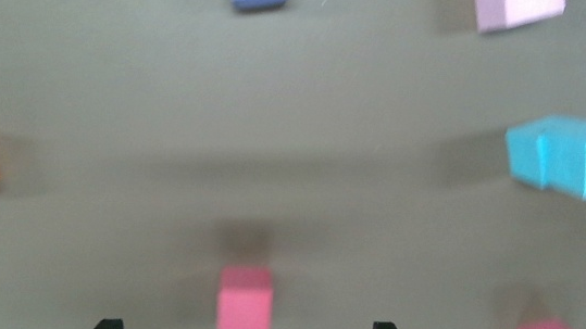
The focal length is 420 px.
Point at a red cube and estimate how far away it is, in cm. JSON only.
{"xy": [245, 301], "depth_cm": 48.2}
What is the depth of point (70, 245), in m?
0.51
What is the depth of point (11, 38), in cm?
45.4
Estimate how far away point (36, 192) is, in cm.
49.6
